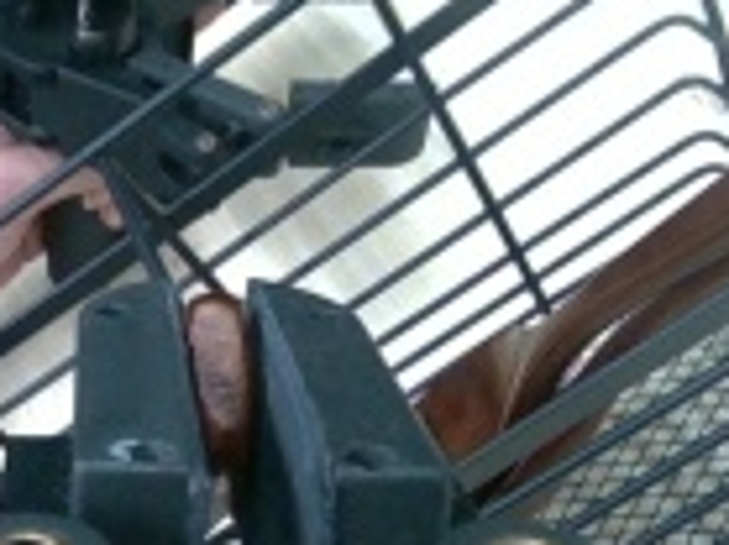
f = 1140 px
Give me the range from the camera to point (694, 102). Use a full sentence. Point (694, 102) is at a depth of 35.1 centimeters.
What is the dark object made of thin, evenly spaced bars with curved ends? A wire rack or basket
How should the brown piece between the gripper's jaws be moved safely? Keep a steady grip on it and move it slowly so it doesn't slip or knock against anything nearby.
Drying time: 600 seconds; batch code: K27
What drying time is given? 600 seconds
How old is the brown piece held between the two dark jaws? The photo can't show how old that brown piece is.
